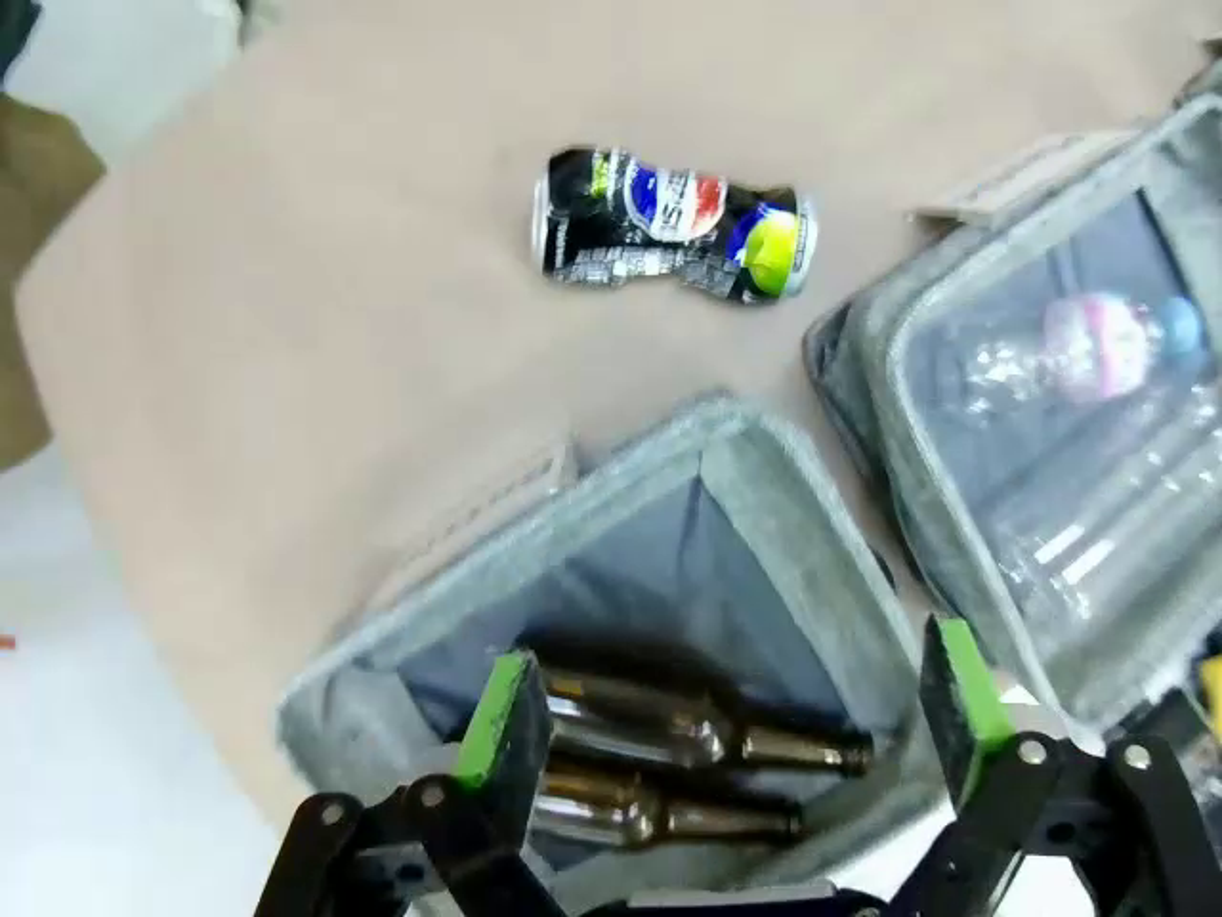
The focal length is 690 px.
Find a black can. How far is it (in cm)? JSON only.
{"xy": [673, 224], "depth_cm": 30.4}
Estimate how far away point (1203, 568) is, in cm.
26.6
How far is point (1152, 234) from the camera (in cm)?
32.0
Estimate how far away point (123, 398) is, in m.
0.381
